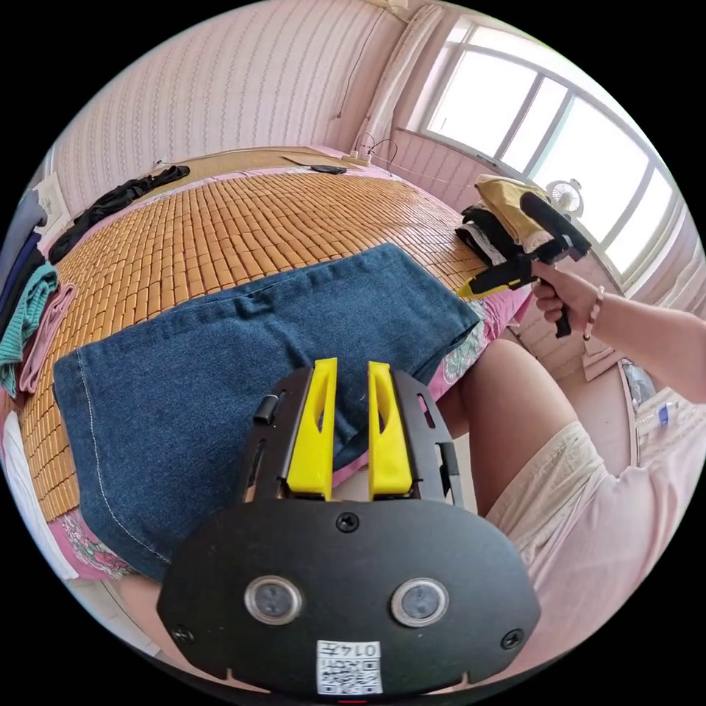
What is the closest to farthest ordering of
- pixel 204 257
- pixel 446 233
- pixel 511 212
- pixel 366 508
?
1. pixel 366 508
2. pixel 204 257
3. pixel 511 212
4. pixel 446 233

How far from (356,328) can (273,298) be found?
10.7cm

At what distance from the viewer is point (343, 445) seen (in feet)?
0.587

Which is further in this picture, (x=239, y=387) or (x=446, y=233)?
(x=446, y=233)

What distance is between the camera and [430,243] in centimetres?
51.1

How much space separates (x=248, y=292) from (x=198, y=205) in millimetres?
494

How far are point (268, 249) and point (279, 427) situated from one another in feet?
1.202

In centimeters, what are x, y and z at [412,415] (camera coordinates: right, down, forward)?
(2.4, 2.4, 8.6)

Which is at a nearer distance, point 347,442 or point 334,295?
point 347,442

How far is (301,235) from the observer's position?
0.376 metres

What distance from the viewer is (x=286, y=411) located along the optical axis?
8.5 cm

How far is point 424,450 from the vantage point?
0.235 ft

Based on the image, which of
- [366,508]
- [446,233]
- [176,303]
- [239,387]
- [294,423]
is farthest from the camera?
[446,233]

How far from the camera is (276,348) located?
203mm

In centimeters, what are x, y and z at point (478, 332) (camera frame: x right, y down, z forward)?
(24.5, -5.4, 37.2)

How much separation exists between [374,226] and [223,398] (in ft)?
1.719

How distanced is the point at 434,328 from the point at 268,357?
212 mm

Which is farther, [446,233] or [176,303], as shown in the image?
[446,233]

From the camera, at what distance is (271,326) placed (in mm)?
216

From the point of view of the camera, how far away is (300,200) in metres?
0.473

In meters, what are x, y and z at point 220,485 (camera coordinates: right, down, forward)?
(-0.110, 0.102, 0.129)

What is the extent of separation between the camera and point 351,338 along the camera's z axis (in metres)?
0.232
